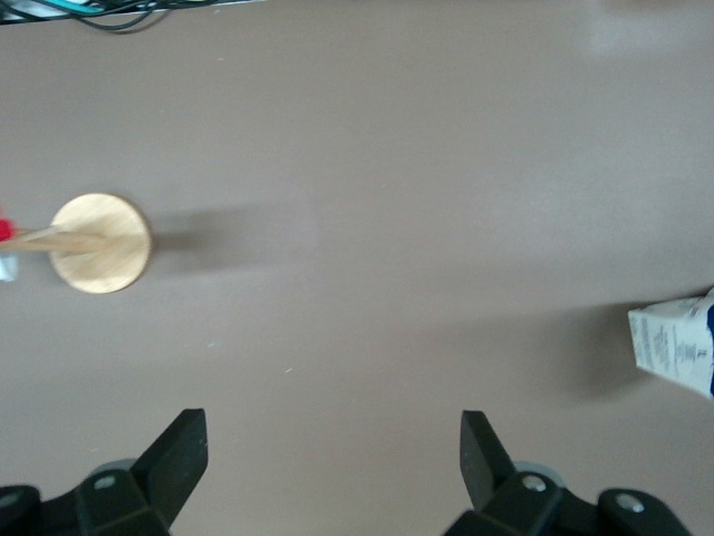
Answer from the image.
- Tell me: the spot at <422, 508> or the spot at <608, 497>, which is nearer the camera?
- the spot at <608, 497>
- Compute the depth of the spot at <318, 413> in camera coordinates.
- 55.1 cm
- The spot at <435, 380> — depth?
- 54.6 cm
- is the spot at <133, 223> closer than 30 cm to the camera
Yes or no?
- no
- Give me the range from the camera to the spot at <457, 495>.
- 55.2 cm
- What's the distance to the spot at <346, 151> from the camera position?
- 53.4 cm
